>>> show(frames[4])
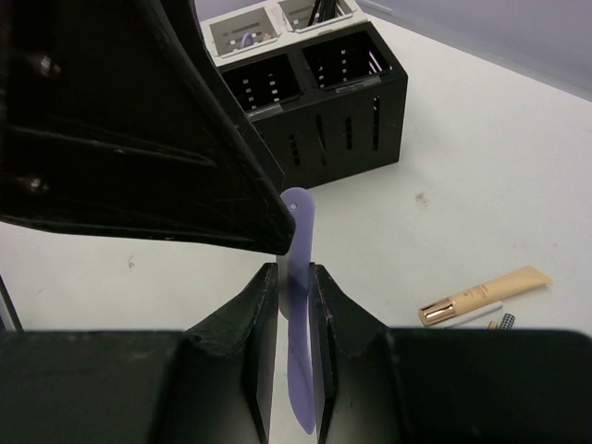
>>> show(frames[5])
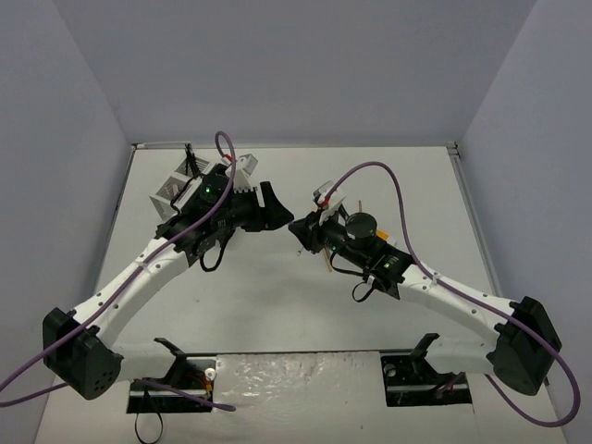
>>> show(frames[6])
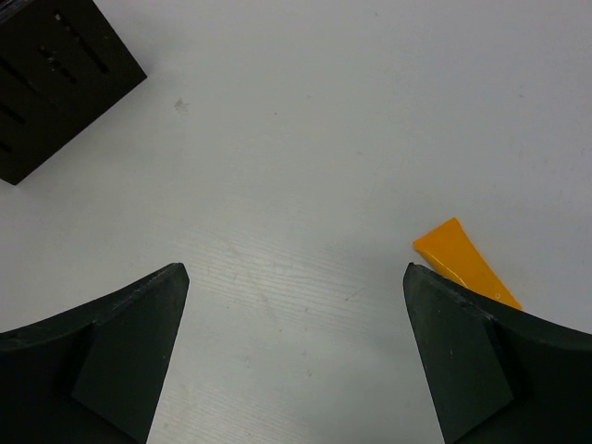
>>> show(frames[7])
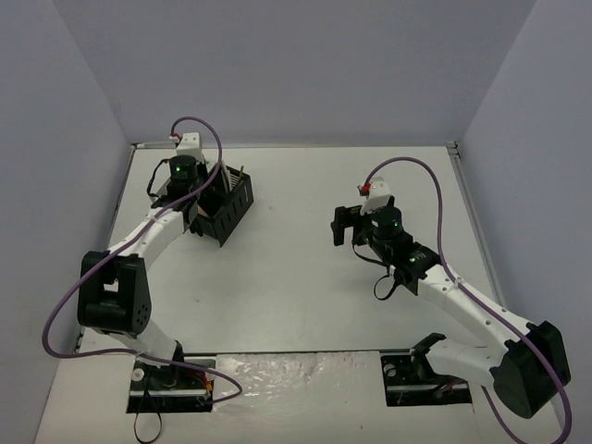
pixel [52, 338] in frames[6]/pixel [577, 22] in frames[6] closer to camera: pixel [52, 338] in frames[6]
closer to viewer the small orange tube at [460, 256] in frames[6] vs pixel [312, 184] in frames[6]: small orange tube at [460, 256] in frames[6]
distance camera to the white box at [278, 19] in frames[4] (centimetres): 43.9
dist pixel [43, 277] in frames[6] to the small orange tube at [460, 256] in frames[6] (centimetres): 38.6
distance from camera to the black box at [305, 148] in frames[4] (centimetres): 39.8
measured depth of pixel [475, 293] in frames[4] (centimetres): 34.0
